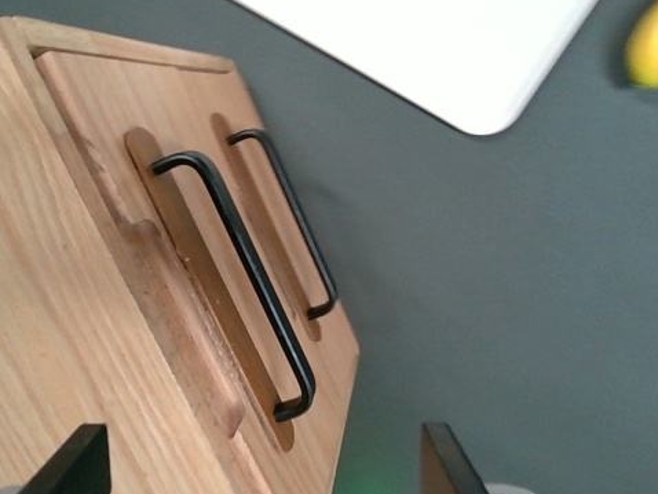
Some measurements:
What's the 3D distance the point at <260, 251> to the point at <514, 289>? (in mm) Format: JSON
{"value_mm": 290}
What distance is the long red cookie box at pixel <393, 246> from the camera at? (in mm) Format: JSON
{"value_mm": null}
Do you have the matching handle in sight? Format: JSON
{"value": true}
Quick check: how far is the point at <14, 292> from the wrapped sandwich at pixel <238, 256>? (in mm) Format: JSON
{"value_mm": null}
